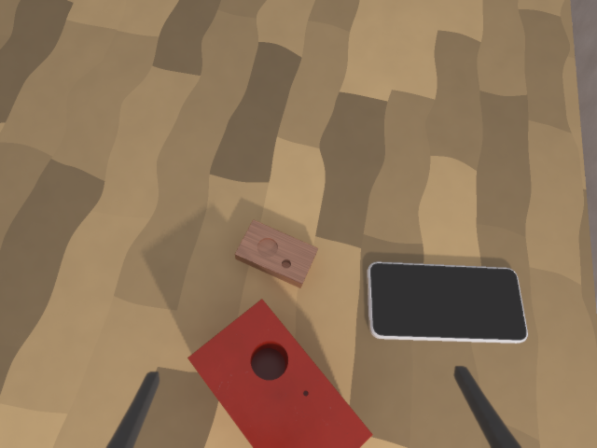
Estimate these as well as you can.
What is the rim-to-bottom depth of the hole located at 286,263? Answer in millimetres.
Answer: 8 mm
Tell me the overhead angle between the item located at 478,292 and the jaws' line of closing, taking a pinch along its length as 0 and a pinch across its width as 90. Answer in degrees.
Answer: 2°
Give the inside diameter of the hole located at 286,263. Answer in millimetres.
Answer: 9 mm
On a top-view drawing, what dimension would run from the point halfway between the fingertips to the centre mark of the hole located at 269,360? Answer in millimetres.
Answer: 27 mm
